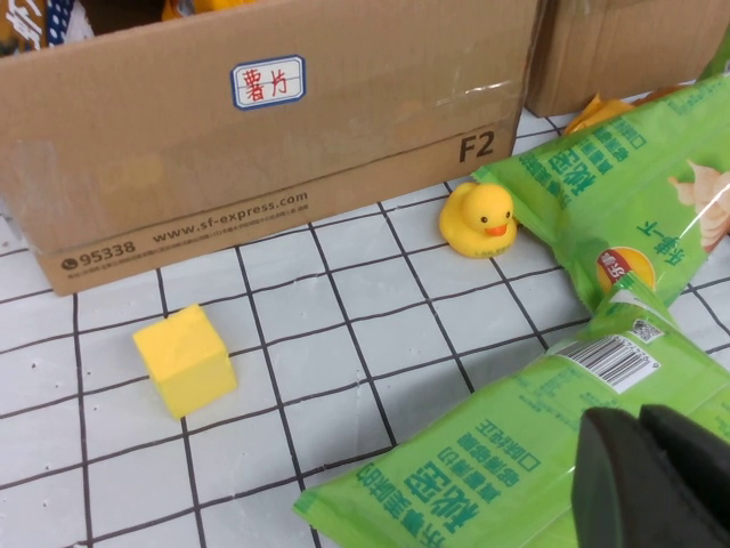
To place the green pack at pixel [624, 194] at the yellow cube at pixel [184, 353], would a person move it down or up in the picture?
down
Horizontal direction for moving the yellow cube at pixel [184, 353] to the green pack? (left/right)
right
Is the 60 millimeters opening of the gripper wide enough for the yellow cube at pixel [184, 353]? Reply YES or NO.
YES
